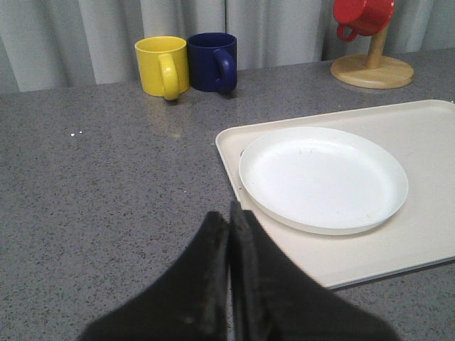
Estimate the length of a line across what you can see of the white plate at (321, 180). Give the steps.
Physical span ≈ 18.2 cm
Edges: (238, 166), (407, 194)
Apparent span = √((407 - 238)² + (194 - 166)²) = 171 px
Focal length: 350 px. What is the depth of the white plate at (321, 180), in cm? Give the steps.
Distance = focal length · physical span / apparent span = 350 · 18.2 / 171 = 37.3 cm
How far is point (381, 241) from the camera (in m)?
0.34
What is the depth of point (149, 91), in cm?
61.7
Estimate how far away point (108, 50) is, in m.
0.64
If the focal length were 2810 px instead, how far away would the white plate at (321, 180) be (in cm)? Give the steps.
Distance = focal length · physical span / apparent span = 2810 · 18.2 / 171 = 299.1 cm
